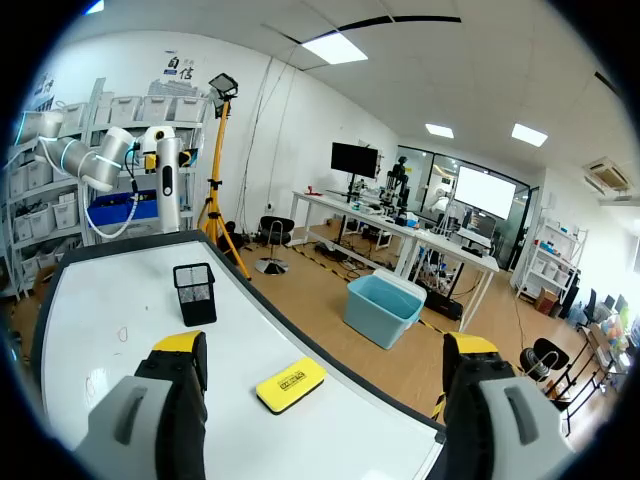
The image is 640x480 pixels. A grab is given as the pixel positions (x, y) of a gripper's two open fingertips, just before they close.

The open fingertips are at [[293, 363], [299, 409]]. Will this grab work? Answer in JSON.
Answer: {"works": true}

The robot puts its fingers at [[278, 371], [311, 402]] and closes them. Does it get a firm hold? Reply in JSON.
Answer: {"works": true}

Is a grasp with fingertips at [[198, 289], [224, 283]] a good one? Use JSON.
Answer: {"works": true}

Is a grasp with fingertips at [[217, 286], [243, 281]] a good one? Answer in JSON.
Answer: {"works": false, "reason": "misses"}

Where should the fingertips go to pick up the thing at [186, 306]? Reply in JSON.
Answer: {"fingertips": [[173, 289], [215, 283]]}

